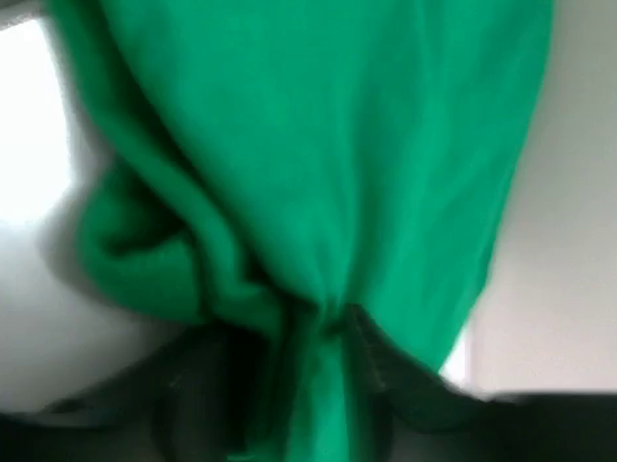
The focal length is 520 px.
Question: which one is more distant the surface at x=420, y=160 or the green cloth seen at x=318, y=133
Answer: The surface at x=420, y=160.

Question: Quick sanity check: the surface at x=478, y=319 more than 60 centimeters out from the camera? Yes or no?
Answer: No.

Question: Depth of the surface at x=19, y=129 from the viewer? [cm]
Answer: 9 centimeters.

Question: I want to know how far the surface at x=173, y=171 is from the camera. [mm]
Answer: 112 millimeters.

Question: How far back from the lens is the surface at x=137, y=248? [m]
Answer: 0.11 meters.

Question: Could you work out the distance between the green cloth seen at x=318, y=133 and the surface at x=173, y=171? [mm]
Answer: 51 millimeters.

